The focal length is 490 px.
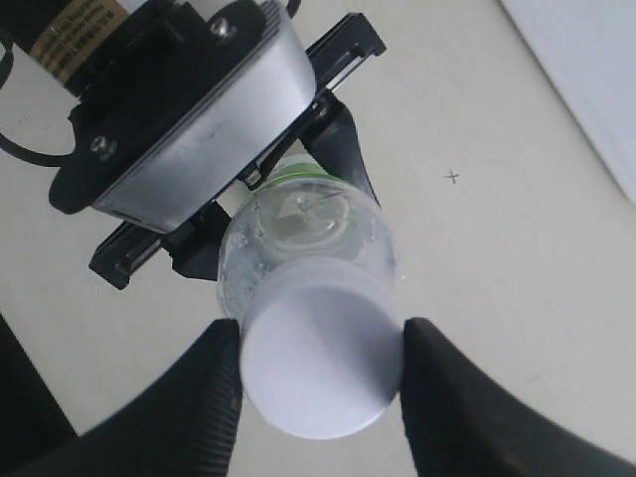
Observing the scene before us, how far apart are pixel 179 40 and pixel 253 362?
0.104 metres

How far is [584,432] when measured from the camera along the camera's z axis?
0.350 metres

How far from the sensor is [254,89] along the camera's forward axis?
13.5 centimetres

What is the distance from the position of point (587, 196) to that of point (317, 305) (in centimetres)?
30.0

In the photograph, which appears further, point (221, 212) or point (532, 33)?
point (532, 33)

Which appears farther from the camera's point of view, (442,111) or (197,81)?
(442,111)

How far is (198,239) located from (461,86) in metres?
0.216

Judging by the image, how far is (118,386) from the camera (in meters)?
0.350

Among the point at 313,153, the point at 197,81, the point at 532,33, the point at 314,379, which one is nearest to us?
the point at 314,379

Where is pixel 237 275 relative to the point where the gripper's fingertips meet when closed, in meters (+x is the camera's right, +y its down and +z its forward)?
(-0.028, -0.015, 0.043)

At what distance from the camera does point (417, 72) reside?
341mm

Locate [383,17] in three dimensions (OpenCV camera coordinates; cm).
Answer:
(4.6, -13.9, 33.9)

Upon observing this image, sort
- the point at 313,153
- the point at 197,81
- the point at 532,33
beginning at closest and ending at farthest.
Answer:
the point at 197,81 < the point at 313,153 < the point at 532,33

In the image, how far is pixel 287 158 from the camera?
0.754ft

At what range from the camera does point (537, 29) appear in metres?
0.339

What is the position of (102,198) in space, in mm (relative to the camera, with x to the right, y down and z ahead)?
(-60, -6, 138)

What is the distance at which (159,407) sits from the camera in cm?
7.9

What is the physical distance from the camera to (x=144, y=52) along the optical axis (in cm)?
18.0

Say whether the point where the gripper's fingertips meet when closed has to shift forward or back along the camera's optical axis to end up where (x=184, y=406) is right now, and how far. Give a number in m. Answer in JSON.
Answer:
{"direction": "back", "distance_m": 0.042}

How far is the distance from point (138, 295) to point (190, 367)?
0.904 ft

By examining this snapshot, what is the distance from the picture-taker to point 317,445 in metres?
0.339

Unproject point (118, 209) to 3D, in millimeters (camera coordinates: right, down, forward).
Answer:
(-56, -3, 140)

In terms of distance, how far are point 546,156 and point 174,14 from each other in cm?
26.8

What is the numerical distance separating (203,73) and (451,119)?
0.243m

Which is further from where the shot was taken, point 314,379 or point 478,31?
point 478,31

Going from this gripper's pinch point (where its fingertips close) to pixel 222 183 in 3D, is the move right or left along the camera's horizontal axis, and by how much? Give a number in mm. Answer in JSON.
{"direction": "left", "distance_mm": 30}

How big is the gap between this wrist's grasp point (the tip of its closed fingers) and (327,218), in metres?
0.052
